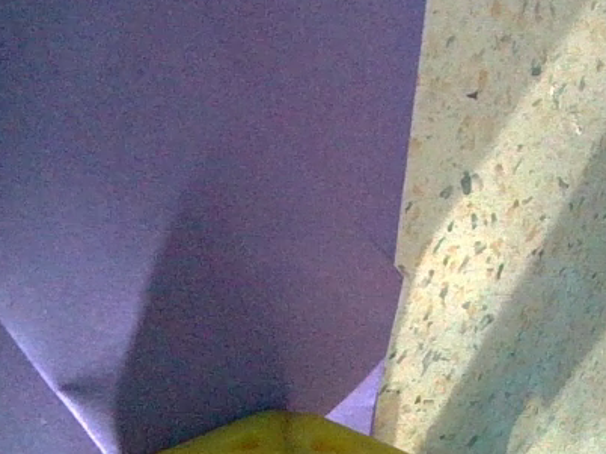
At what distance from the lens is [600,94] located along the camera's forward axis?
135 mm

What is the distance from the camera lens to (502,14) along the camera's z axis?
0.100 m

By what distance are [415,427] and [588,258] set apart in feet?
0.239

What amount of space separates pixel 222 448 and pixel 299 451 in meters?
0.010

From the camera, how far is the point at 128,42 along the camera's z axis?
0.055 metres

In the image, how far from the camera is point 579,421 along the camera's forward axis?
205mm

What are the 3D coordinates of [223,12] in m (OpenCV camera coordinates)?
(-0.008, -0.022, 0.060)

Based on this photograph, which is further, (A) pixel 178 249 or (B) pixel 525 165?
(B) pixel 525 165

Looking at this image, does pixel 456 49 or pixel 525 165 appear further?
pixel 525 165

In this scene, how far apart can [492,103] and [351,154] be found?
0.040 meters

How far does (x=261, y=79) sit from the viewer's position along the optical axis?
0.066 metres

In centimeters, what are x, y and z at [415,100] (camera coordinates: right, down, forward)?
(1.7, -1.9, 9.1)

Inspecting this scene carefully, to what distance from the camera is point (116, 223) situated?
0.059 meters

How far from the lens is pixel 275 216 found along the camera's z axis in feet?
0.240

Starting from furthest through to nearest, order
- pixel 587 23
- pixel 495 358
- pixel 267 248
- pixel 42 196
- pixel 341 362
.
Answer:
pixel 495 358
pixel 587 23
pixel 341 362
pixel 267 248
pixel 42 196

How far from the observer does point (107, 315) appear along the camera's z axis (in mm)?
62

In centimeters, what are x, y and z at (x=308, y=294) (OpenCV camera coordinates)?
(0.1, 1.0, 8.3)

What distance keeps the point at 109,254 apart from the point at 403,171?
4.7 centimetres

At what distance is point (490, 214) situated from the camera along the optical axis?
11.8cm

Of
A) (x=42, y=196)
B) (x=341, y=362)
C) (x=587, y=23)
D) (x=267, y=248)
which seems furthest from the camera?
(x=587, y=23)

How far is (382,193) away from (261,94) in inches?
1.12
